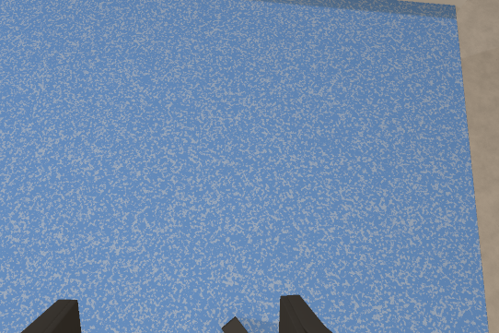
how far left or right do the fingers have to go to be in line with pixel column 347, row 230
[a] left: 201 millimeters
[b] right: 201 millimeters
Answer: [b] right: 201 millimeters
Let me know the depth of pixel column 347, row 230.
[a] 428 millimeters
[b] 1375 millimeters
[c] 239 millimeters
[d] 768 millimeters
Answer: [a] 428 millimeters
Does pixel column 371, row 272 appear on the right-hand side relative to the gripper?
[a] Yes
[b] No
Answer: [a] Yes
Measure the sideways offset of pixel column 357, row 281 from the jaws.
[a] left: 204 millimeters
[b] right: 204 millimeters
Answer: [b] right: 204 millimeters
Pixel column 357, row 281: how far in front of the fingers, along the direction the hand points?
[a] 1304 millimeters
[b] 126 millimeters
[c] 598 millimeters
[d] 275 millimeters
Answer: [d] 275 millimeters
